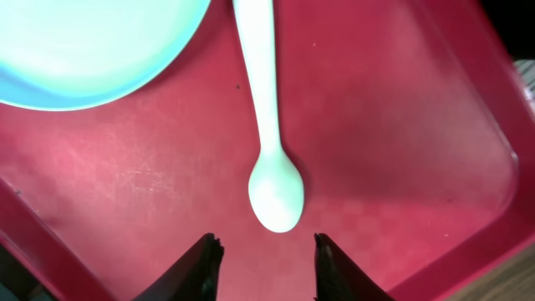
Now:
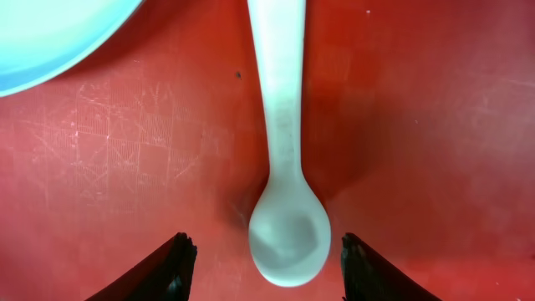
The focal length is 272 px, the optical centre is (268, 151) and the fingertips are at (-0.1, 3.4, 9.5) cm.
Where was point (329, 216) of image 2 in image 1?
[302, 175]
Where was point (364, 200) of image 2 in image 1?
[325, 159]
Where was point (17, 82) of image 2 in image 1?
[103, 99]
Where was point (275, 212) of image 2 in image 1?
[266, 178]
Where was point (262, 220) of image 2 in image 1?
[258, 184]
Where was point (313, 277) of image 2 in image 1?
[295, 225]
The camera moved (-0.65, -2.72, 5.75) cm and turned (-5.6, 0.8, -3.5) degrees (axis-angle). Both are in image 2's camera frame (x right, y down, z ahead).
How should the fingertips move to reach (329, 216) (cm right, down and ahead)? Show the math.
Same point in image 1: (302, 175)
Lens distortion: small
With the camera's turn undone = (302, 175) rotated by (5.6, -0.8, 3.5) degrees = (297, 150)
Shift in y = 150 - 216 = -66 px
Pixels from centre = 150 - 151 = -1 px
Depth = (focal length × move down - pixels from centre × move ahead) / shift = (272 × (-2.72) - (-1) × 5.75) / (-66) = (-739.84 - (-5.75)) / (-66) = -734.09 / (-66) = 11.1 cm
Right of the camera = (x - centre x) × depth / focal length = (329 - 268) × 11.1 / 272 = 2.5 cm
Down from the camera = (y - centre y) × depth / focal length = (216 - 151) × 11.1 / 272 = 2.7 cm
Offset = (right, down, depth) - fingertips = (2.5, 2.7, 11.1) - (-0.1, 3.4, 9.5) = (2.6, -0.7, 1.6) cm
Between the fingers? no
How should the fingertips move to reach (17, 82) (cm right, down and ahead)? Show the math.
Same point in image 1: (103, 99)
Lens distortion: small
With the camera's turn undone = (103, 99) rotated by (5.6, -0.8, 3.5) degrees = (98, 60)
Shift in x = 98 - 17 = 81 px
Pixels from centre = 98 - 268 = -170 px
Depth = (focal length × move right - pixels from centre × move ahead) / shift = (272 × (-0.65) - (-170) × 5.75) / 81 = (-176.8 - (-977.5)) / 81 = 800.7 / 81 = 9.9 cm
Right of the camera = (x - centre x) × depth / focal length = (17 - 268) × 9.9 / 272 = -9.1 cm
Down from the camera = (y - centre y) × depth / focal length = (82 - 151) × 9.9 / 272 = -2.5 cm
Offset = (right, down, depth) - fingertips = (-9.1, -2.5, 9.9) - (-0.1, 3.4, 9.5) = (-9.0, -5.9, 0.4) cm
Between the fingers? no
